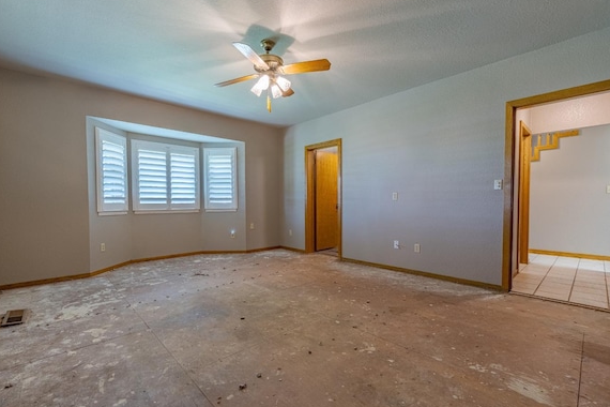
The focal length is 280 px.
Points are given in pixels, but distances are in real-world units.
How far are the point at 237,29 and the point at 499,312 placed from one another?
3.67 meters

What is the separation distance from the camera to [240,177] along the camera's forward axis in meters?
5.93

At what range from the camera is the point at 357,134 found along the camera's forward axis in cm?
490

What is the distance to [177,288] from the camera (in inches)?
138

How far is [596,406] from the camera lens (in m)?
1.47

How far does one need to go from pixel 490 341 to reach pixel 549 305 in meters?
1.32

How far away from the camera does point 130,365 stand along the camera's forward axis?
6.02 feet

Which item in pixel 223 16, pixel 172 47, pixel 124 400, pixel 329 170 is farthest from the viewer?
pixel 329 170

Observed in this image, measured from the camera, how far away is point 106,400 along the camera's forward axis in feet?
4.97

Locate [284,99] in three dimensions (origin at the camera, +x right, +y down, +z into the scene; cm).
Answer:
(-33, -163, 450)

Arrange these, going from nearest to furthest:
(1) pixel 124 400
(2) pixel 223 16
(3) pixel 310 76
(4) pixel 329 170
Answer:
(1) pixel 124 400 → (2) pixel 223 16 → (3) pixel 310 76 → (4) pixel 329 170

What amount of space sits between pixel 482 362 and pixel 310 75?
3406 millimetres

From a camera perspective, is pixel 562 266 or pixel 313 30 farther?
pixel 562 266

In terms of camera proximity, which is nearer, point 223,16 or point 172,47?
point 223,16

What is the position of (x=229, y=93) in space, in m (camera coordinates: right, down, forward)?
(-1.13, -1.63, 4.27)

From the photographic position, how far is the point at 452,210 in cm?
378

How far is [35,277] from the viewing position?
3.62 meters

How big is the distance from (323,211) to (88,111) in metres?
4.35

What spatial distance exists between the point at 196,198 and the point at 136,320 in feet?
11.5

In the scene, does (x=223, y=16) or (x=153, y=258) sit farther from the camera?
(x=153, y=258)

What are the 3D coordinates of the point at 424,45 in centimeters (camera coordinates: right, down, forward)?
(125, -165, 304)

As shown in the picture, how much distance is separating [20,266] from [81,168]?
1.43 metres

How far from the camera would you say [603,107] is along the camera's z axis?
4183 mm
